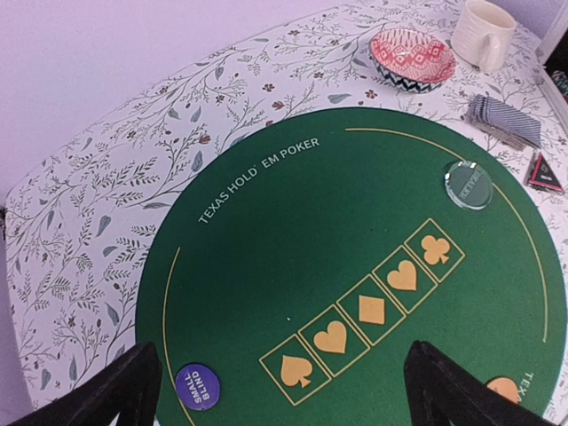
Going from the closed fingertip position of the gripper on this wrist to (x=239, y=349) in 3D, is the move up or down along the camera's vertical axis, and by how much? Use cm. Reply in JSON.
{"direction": "down", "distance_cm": 8.0}

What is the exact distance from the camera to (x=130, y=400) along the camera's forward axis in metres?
0.075

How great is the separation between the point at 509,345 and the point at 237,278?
0.291 meters

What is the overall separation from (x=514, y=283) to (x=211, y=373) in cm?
32.2

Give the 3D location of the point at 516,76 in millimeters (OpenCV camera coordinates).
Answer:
(398, -224, 369)

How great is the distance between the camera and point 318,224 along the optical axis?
12.04 inches

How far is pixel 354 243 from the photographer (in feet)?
0.960

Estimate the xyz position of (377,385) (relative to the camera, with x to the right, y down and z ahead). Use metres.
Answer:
(0.087, 0.160, 0.233)

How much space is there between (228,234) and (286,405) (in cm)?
18.0

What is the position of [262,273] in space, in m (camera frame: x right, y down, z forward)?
(-0.019, 0.063, 0.292)

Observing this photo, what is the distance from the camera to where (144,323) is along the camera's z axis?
283 mm

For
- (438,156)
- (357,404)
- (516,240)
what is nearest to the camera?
(357,404)

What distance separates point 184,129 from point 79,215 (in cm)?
19.1

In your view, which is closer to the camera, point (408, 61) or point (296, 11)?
point (408, 61)

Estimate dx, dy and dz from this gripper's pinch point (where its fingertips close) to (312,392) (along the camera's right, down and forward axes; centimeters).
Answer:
(2.8, 11.4, 14.5)

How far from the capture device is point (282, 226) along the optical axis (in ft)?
1.016

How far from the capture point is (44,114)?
0.361m

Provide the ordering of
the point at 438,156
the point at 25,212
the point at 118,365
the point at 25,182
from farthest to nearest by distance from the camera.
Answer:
the point at 25,182 → the point at 25,212 → the point at 438,156 → the point at 118,365

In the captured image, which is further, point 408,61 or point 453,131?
point 408,61

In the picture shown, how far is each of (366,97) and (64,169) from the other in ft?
1.549

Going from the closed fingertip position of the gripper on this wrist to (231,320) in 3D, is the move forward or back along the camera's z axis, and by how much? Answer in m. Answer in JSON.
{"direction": "forward", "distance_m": 0.182}

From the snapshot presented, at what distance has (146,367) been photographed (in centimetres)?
8.4

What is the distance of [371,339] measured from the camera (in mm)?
252

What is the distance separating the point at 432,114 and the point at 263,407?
39.3 cm

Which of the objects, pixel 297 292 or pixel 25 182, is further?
pixel 25 182

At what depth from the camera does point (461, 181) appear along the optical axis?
0.978 ft

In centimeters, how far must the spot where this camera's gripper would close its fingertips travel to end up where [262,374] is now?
18.7
